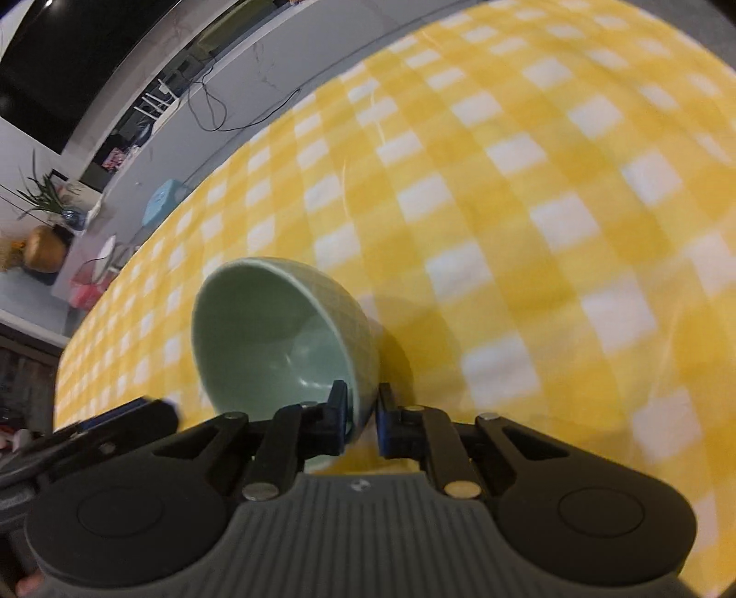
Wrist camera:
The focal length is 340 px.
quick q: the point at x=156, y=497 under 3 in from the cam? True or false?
True

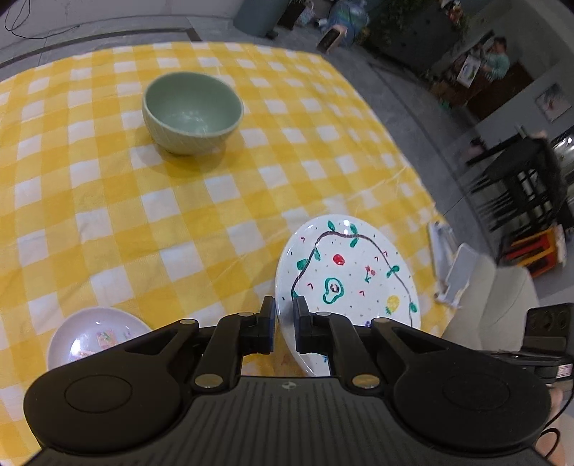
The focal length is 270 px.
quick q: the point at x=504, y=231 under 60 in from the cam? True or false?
False

